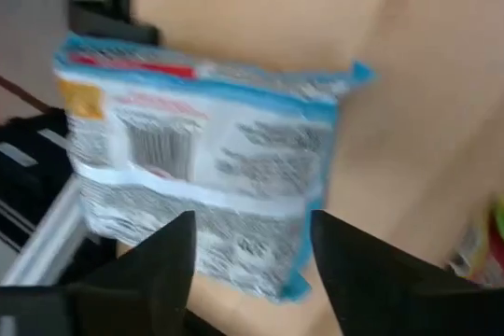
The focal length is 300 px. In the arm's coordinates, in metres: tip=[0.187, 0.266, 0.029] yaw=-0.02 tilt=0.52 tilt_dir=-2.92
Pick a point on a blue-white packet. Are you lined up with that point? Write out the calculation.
Blue-white packet: at (203, 177)
Spot straight below the gripper: (269, 207)
Offset right in the picture ~ -0.026 m
Offset up in the picture ~ 0.008 m
Picture right, in the arm's axes = (cos(yaw), sin(yaw)) = (cos(-0.02), sin(-0.02)) = (1.000, -0.020)
Picture up, in the arm's axes = (-sin(yaw), cos(yaw)) = (0.020, 1.000)
Move = offset right * picture right + offset up * picture up = -0.026 * (1.000, -0.020) + 0.008 * (0.020, 1.000) = (-0.026, 0.009) m
New position = tip + move = (0.187, 0.266) + (-0.026, 0.009) = (0.161, 0.275) m
Distance to move = sqrt((-0.026)**2 + 0.009**2) = 0.028 m
Lined up (within 0.02 m)? 0.028 >= 0.02, so no
